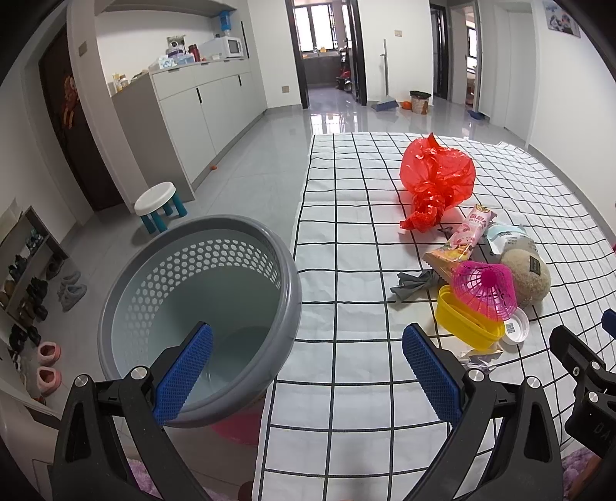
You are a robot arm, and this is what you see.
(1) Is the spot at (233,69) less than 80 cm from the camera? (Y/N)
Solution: N
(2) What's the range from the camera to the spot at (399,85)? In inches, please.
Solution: I'd say 86.2 in.
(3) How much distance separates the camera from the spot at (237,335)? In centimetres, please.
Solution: 44.6 cm from the camera.
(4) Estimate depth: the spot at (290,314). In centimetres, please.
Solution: Roughly 19.8 cm.
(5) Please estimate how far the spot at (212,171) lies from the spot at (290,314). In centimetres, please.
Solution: They're about 167.0 cm apart.
